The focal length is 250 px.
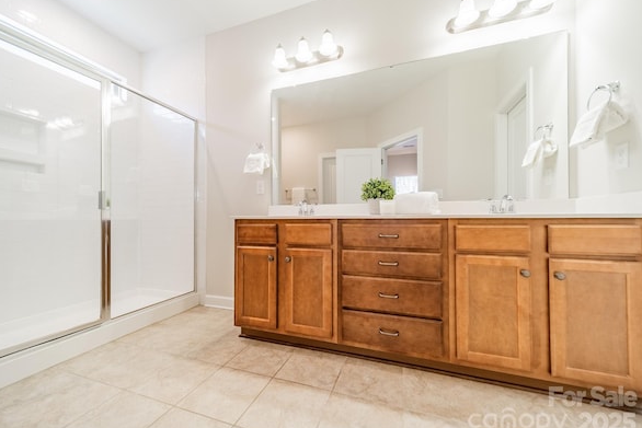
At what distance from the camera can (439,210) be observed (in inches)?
69.0

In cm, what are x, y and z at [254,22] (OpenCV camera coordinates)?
(-63, -181, 238)

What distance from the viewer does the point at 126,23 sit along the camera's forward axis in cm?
242

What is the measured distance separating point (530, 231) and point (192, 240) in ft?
8.79

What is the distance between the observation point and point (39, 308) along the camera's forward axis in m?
1.91

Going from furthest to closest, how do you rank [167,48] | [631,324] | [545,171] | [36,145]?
1. [167,48]
2. [36,145]
3. [545,171]
4. [631,324]

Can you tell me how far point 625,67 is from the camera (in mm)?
1302

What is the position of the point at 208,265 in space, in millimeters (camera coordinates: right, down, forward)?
(-1153, 529, 2513)

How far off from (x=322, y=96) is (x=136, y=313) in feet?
7.67

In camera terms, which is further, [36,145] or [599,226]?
[36,145]

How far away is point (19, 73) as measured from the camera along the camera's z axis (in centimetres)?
188

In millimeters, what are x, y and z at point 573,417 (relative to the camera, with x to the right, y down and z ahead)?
(1078, 874, 1109)

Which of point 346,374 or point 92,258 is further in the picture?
point 92,258

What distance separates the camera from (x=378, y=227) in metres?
1.48

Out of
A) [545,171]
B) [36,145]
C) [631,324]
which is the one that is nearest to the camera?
[631,324]

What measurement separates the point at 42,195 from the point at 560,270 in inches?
136

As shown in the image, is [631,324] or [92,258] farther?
[92,258]

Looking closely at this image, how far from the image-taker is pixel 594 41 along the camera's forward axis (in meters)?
1.48

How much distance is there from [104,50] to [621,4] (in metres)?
3.97

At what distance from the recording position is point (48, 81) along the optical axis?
206 centimetres

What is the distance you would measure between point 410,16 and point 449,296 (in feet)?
6.54

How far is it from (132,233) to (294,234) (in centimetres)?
188

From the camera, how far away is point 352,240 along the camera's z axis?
1.53m
